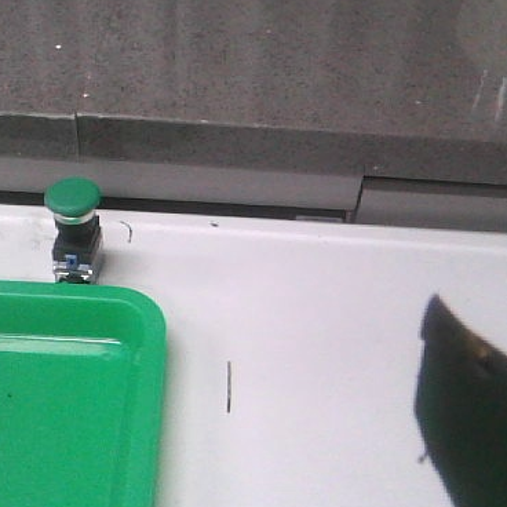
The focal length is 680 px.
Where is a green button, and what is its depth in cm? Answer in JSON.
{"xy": [70, 197], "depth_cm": 46.3}
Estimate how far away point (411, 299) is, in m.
0.500
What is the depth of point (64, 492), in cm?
37.6
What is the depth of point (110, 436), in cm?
40.4
